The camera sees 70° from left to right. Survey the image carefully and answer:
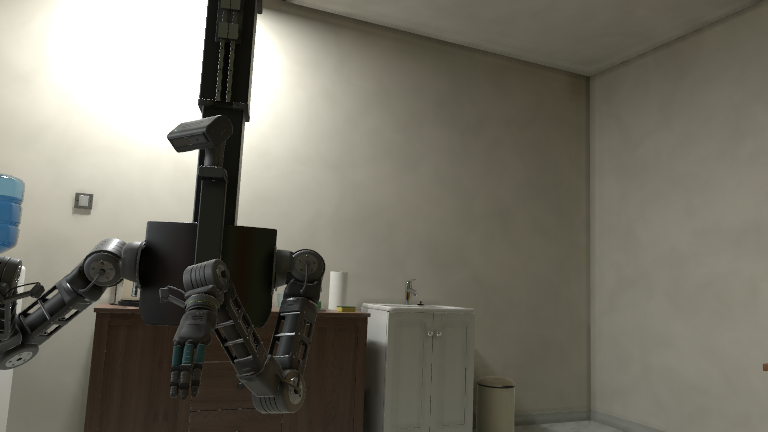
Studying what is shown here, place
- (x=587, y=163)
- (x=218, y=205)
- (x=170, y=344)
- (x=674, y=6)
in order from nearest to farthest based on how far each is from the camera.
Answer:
(x=218, y=205)
(x=170, y=344)
(x=674, y=6)
(x=587, y=163)

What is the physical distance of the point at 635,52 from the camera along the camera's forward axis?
13.374 feet

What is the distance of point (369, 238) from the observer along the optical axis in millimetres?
3629

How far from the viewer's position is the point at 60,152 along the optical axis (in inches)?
116.24

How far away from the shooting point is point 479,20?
3.692 metres

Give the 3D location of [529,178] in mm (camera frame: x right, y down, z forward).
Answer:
(1115, -287, 4212)

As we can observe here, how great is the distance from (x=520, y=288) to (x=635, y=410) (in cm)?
114.1

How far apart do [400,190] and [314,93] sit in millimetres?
859

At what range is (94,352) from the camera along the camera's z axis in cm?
256.0

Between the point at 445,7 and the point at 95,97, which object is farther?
the point at 445,7

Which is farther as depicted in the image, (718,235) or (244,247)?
(718,235)

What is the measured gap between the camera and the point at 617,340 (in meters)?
4.062

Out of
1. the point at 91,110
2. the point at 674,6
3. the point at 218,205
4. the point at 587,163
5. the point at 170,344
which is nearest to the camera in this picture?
the point at 218,205

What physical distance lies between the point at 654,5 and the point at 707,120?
0.817m

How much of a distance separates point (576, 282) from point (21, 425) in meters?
3.704

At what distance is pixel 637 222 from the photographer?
13.095ft

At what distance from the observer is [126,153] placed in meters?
3.083

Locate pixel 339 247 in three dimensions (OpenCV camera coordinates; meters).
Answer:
(-0.286, 0.203, 3.539)

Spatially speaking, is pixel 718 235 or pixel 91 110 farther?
pixel 718 235

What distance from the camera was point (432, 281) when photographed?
378.8cm

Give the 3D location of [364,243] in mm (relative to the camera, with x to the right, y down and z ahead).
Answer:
(-128, 181, 3611)

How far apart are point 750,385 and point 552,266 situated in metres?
1.458

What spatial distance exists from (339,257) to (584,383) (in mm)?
2213
